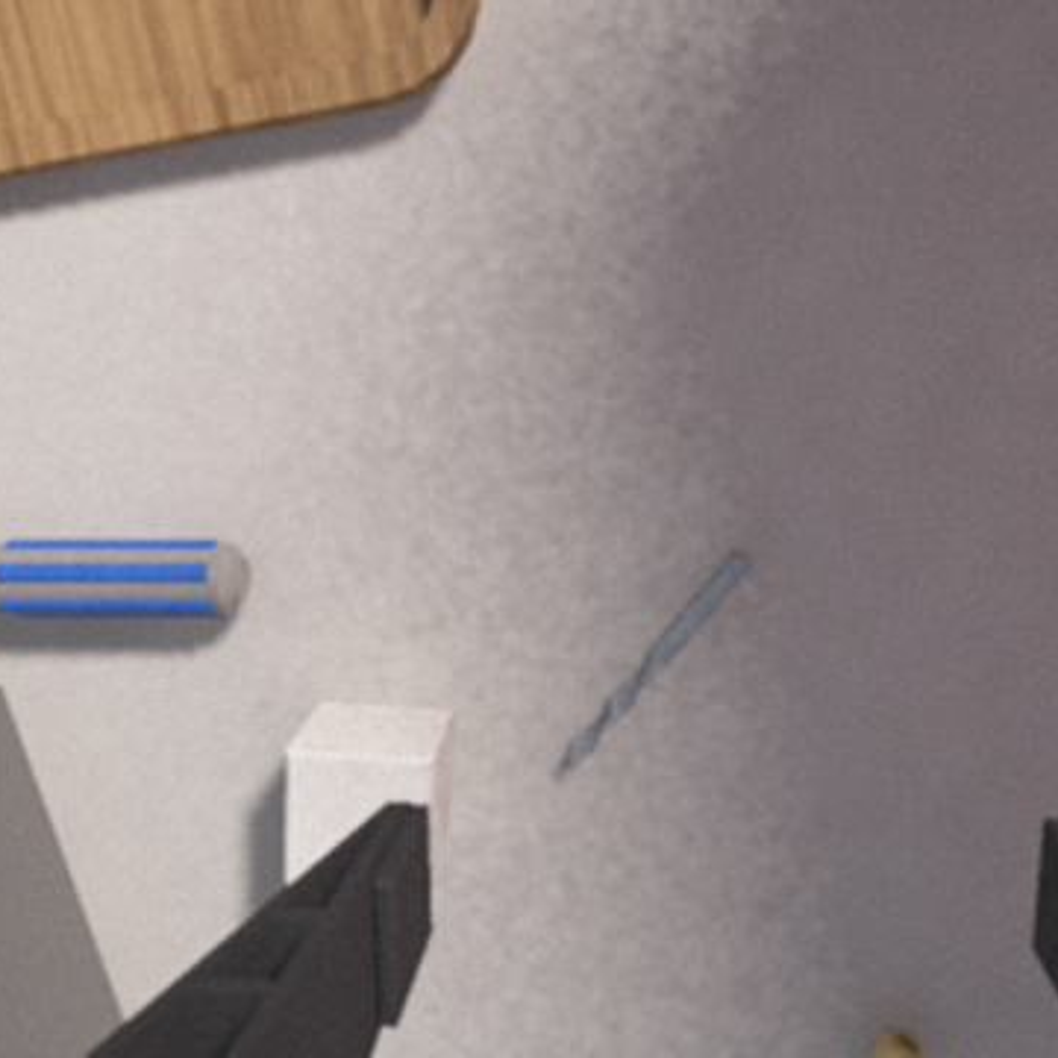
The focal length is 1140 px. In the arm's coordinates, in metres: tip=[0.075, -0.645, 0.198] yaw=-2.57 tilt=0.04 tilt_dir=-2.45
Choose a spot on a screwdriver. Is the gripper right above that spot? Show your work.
Screwdriver: pixel (39, 577)
Going straight down, the gripper lands at: (677, 582)
Offset right in the picture ≈ -0.131 m
Offset up in the picture ≈ 0.005 m
Picture right, in the arm's axes = (cos(yaw), sin(yaw)) = (cos(-2.57), sin(-2.57)) = (-0.841, -0.541)
Picture up, in the arm's axes = (-sin(yaw), cos(yaw)) = (0.541, -0.841)
Move = offset right × picture right + offset up × picture up = -0.131 × (-0.841, -0.541) + 0.005 × (0.541, -0.841) = (0.113, 0.067) m
New position = tip + move = (0.075, -0.645) + (0.113, 0.067) = (0.188, -0.578) m
Length of the move = √(0.113² + 0.067²) = 0.131 m
Lined up (within 0.02 m)? 0.131 ≥ 0.02, so no
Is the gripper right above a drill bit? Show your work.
Drill bit: pixel (662, 653)
Going straight down, the gripper lands at: (677, 582)
Offset right in the picture ≈ -0.003 m
Offset up in the picture ≈ -0.014 m
Picture right, in the arm's axes = (cos(yaw), sin(yaw)) = (cos(-2.57), sin(-2.57)) = (-0.841, -0.541)
Picture up, in the arm's axes = (-sin(yaw), cos(yaw)) = (0.541, -0.841)
Move = offset right × picture right + offset up × picture up = -0.003 × (-0.841, -0.541) + (-0.014) × (0.541, -0.841) = (-0.005, 0.013) m
New position = tip + move = (0.075, -0.645) + (-0.005, 0.013) = (0.070, -0.632) m
Length of the move = √((-0.005)² + 0.013²) = 0.014 m
Lined up (within 0.02 m)? 0.014 < 0.02, so yes
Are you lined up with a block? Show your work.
Block: pixel (362, 774)
Going straight down, the gripper lands at: (677, 582)
Offset right in the picture ≈ -0.064 m
Offset up in the picture ≈ -0.033 m
Picture right, in the arm's axes = (cos(yaw), sin(yaw)) = (cos(-2.57), sin(-2.57)) = (-0.841, -0.541)
Picture up, in the arm's axes = (-sin(yaw), cos(yaw)) = (0.541, -0.841)
Move = offset right × picture right + offset up × picture up = -0.064 × (-0.841, -0.541) + (-0.033) × (0.541, -0.841) = (0.036, 0.062) m
New position = tip + move = (0.075, -0.645) + (0.036, 0.062) = (0.111, -0.583) m
Length of the move = √(0.036² + 0.062²) = 0.072 m
Lined up (within 0.02 m)? 0.072 ≥ 0.02, so no
